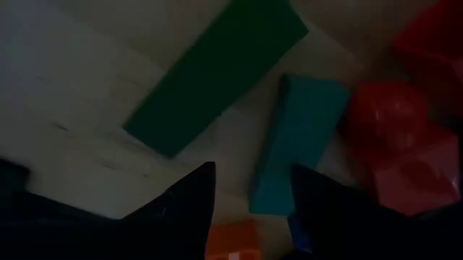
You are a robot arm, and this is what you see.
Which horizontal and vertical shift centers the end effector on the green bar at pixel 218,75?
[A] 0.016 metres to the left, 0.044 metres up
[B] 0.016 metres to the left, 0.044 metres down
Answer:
[A]
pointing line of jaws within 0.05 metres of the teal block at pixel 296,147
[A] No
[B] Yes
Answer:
[B]
